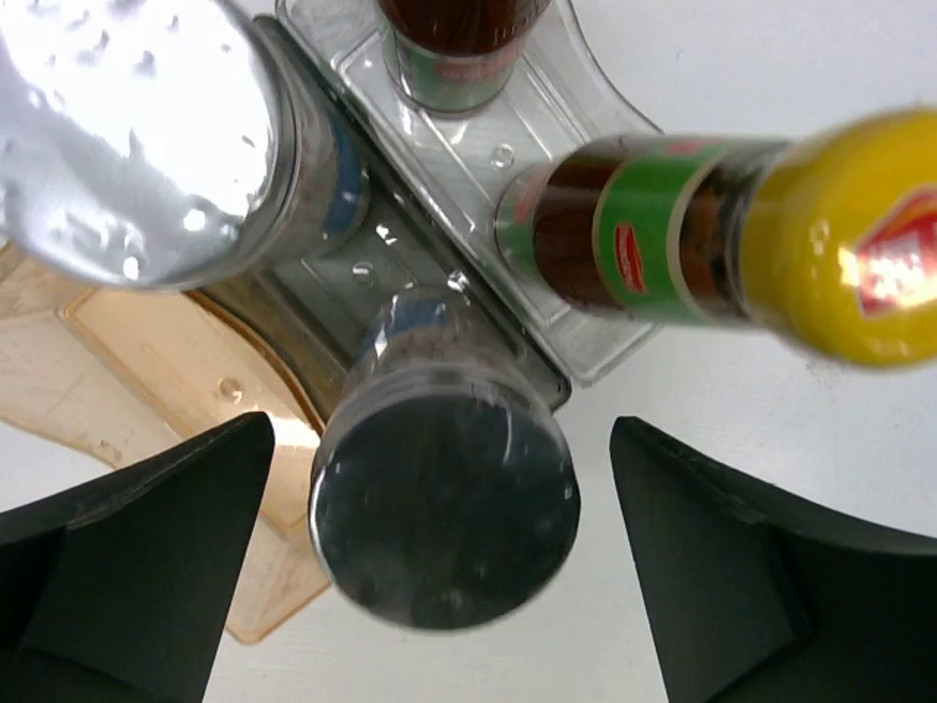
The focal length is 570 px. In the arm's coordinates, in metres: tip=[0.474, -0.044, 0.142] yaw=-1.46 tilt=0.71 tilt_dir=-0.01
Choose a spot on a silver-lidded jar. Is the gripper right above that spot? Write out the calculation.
Silver-lidded jar: at (170, 157)
Spot straight below the gripper: (440, 426)
Offset right in the picture ≈ -0.050 m
Offset up in the picture ≈ 0.060 m
Picture right, in the arm's axes = (cos(yaw), sin(yaw)) = (cos(-1.46), sin(-1.46)) = (0.111, -0.994)
Picture up, in the arm's axes = (-sin(yaw), cos(yaw)) = (0.994, 0.111)
Move = offset right * picture right + offset up * picture up = -0.050 * (0.111, -0.994) + 0.060 * (0.994, 0.111) = (0.054, 0.056) m
Goal = tip + move = (0.474, -0.044) + (0.054, 0.056) = (0.528, 0.012) m
Length of the move = sqrt(0.054^2 + 0.056^2) = 0.078 m
Lined up (within 0.02 m)? 0.078 >= 0.02, so no
